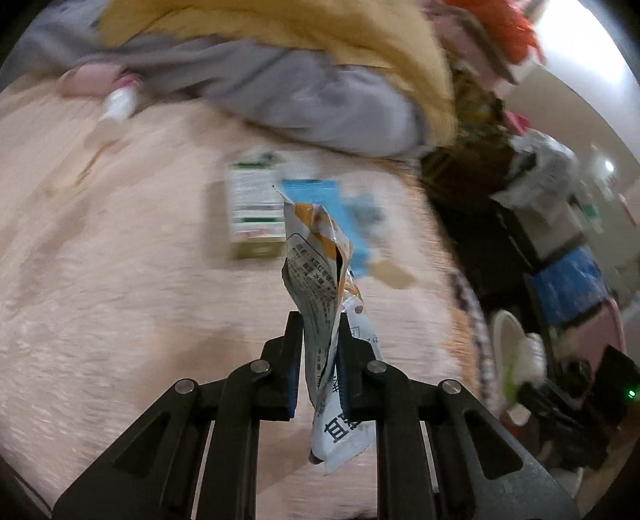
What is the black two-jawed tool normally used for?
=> gripping and picking up objects
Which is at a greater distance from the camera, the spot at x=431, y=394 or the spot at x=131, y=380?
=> the spot at x=131, y=380
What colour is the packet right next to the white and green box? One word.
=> Blue
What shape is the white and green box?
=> rectangular box
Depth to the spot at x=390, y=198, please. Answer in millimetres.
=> around 342 millimeters
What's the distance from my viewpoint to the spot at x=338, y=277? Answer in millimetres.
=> around 88 millimeters
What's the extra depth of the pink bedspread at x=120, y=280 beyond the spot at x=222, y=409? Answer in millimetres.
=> around 95 millimeters
